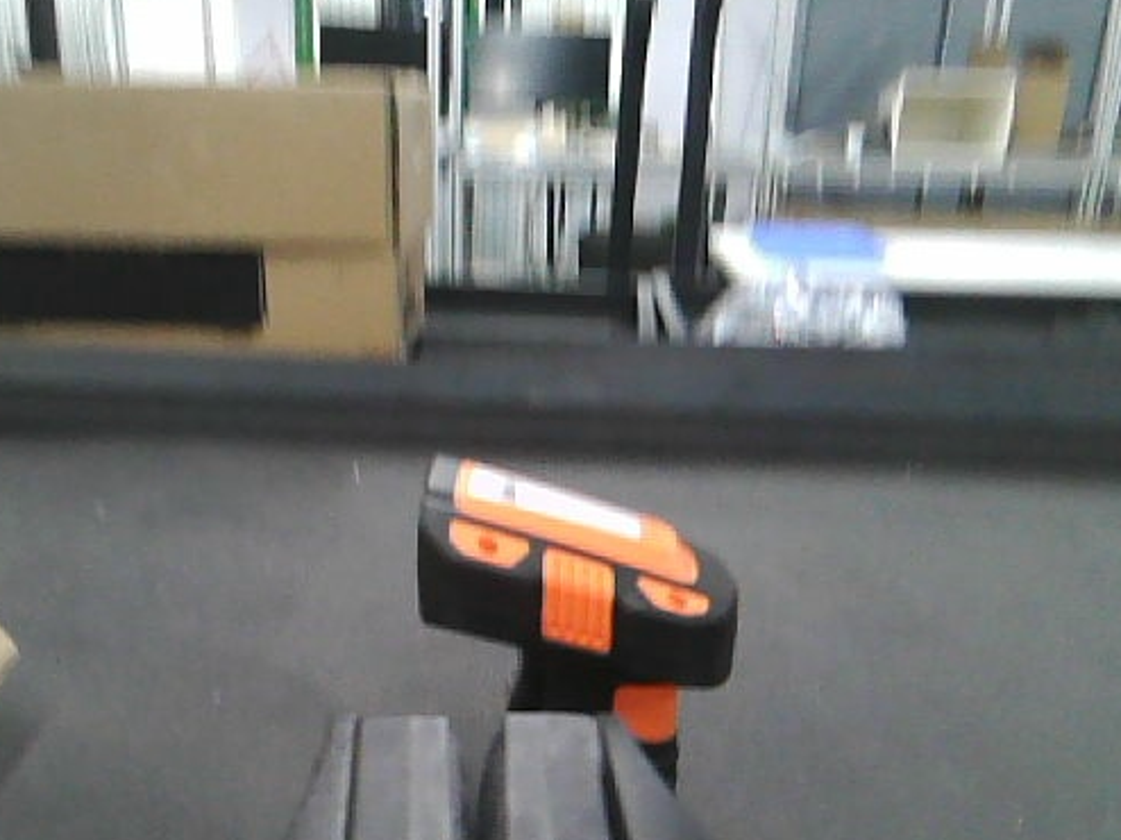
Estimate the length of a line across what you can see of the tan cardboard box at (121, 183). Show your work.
Real span ≈ 20.4 cm
Endpoints: (120, 87), (123, 339)
Span in the image = √((123 - 120)² + (339 - 87)²) = 252 px
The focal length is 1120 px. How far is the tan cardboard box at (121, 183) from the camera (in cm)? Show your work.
Depth = focal length × real span / span in the image = 1120 × 20.4 / 252 = 90.7 cm
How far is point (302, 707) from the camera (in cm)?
56.1
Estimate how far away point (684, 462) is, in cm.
91.4
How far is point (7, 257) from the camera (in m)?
0.942
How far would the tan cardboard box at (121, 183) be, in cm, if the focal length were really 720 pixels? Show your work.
Depth = focal length × real span / span in the image = 720 × 20.4 / 252 = 58.3 cm
